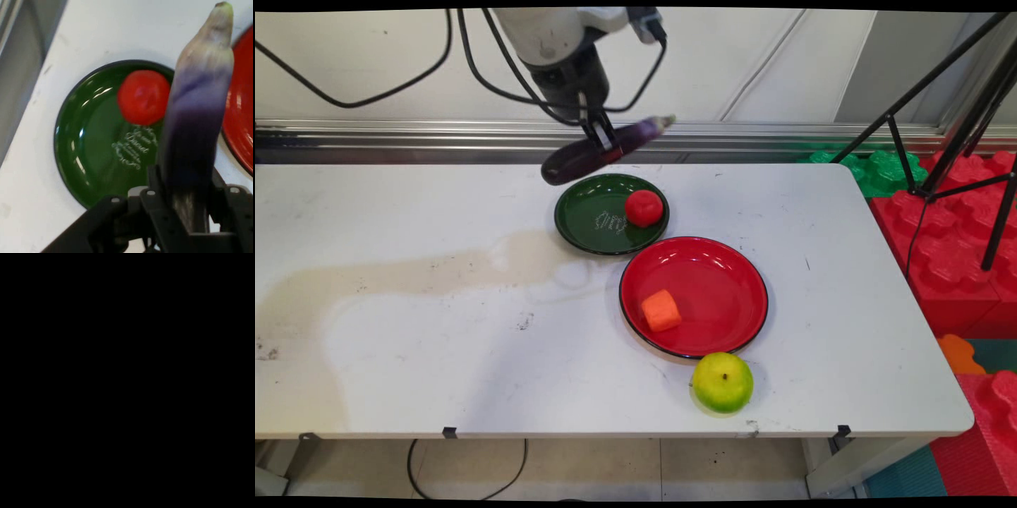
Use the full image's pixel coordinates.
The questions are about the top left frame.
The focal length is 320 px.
Next, the distance between the surface at <19, 135> and the eggplant at <197, 111>. [mm] A rough figure will do. Just the number.
Answer:
413
What's the distance to the eggplant at <197, 111> from the camera position in mm? A rough figure will do. Just the number.
Answer:
140
depth from camera for the surface at <147, 15>
[mm] A rough figure will do. Just the number.
Answer:
462
How much more remote from the camera is the surface at <94, 89> than the surface at <188, 193> in mm? A rough figure will do. Just the number.
Answer:
303
Give the depth of the surface at <71, 186> relative to the camera. [mm] A rough figure will do. Just the number.
Answer:
445
Judging from the image, how far is the surface at <147, 15> from the surface at <71, 186> in mm? A rough figure will do. Just the number.
Answer:
267
